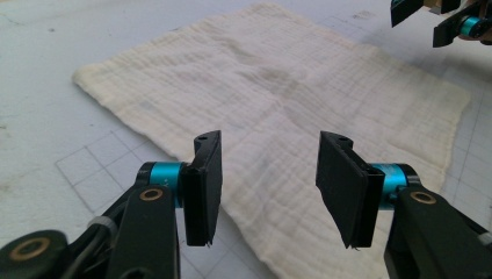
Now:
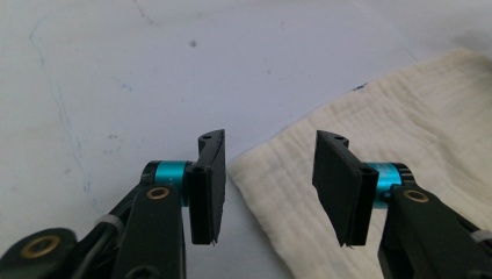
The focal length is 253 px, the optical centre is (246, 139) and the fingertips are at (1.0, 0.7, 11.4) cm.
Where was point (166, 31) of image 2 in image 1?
[30, 27]
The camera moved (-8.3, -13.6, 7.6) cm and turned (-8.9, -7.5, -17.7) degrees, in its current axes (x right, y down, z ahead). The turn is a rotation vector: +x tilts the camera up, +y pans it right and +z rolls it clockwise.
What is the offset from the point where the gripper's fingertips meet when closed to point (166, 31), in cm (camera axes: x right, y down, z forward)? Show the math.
In image 1: (30, 27)
Lens distortion: small
Without the rotation = (30, 27) rotated by (8.9, 7.5, 17.7) degrees = (112, -69)
Disparity in y = -69 - 31 = -100 px
Pixels from centre = -69 - 139 = -208 px
Depth = (focal length * move down - pixels from centre * move ahead) / disparity = (253 * (-13.6) - (-208) * 7.6) / (-100) = (-3440.8 - (-1580.8)) / (-100) = -1860 / (-100) = 18.6 cm
Right of the camera = (x - centre x) * depth / focal length = (166 - 246) * 18.6 / 253 = -5.9 cm
Down from the camera = (y - centre y) * depth / focal length = (31 - 139) * 18.6 / 253 = -7.9 cm
Offset = (right, down, depth) - fingertips = (-5.9, -7.9, 18.6) - (1.0, 0.7, 11.4) = (-6.9, -8.6, 7.2) cm
Is that point where the fingertips would close? no
